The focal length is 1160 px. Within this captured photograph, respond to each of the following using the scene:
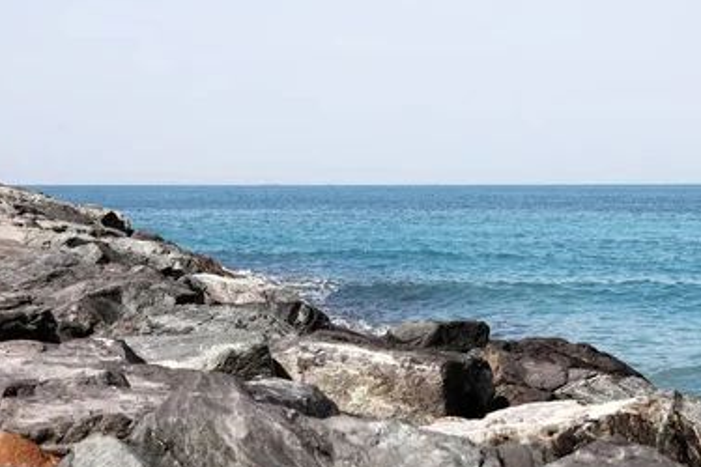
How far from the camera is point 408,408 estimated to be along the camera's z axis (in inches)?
501

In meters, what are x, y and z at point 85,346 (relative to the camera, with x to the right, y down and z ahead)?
(-2.48, 1.06, 10.98)

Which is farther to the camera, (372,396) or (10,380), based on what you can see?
(372,396)

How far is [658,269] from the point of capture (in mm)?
47688

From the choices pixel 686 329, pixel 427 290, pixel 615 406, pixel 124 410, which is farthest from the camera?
pixel 427 290

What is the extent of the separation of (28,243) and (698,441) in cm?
1254

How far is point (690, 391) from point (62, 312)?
41.1ft

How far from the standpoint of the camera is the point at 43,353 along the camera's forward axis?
34.9 ft

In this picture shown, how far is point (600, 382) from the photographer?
1552cm

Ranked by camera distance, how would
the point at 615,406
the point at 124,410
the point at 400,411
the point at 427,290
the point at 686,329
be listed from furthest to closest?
the point at 427,290 > the point at 686,329 > the point at 400,411 > the point at 615,406 > the point at 124,410

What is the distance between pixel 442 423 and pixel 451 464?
3709mm

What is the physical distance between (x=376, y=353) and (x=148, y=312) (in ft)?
10.7

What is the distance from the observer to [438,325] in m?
17.4

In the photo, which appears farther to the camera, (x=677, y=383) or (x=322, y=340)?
(x=677, y=383)

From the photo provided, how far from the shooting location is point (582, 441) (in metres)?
10.1

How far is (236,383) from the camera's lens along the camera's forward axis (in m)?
8.14

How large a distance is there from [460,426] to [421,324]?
682 cm

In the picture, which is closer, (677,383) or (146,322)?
(146,322)

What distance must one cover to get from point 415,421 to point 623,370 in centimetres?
568

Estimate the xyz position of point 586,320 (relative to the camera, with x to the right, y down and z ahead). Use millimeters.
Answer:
(6657, 2456, 32331)

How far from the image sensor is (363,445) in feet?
26.4

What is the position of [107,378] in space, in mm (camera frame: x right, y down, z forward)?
(-2030, 1216, 9804)

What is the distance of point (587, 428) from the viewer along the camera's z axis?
33.4ft
